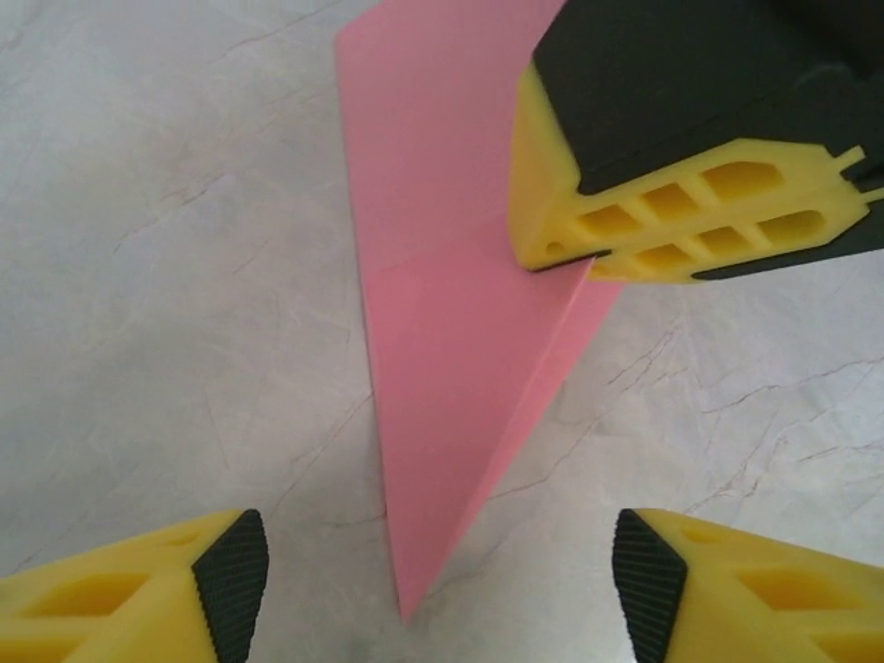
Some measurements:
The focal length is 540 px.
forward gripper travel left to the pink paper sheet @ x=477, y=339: 0.053 m
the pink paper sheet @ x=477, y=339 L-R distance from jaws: Right by 0.010 m
